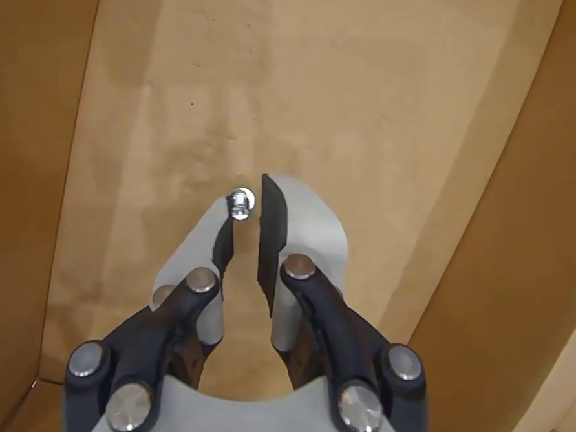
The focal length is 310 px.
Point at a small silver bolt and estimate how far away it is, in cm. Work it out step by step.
Location: (240, 203)
Opposite edges: (238, 187), (245, 220)
Apparent size = √((245 - 238)² + (220 - 187)²) = 34 px
Physical size ≈ 1.5 cm
Depth = focal length × physical size / apparent size = 310 × 1.5 / 34 = 13.7 cm
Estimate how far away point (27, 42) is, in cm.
8.3
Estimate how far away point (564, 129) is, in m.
0.130
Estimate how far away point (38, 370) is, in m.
0.154
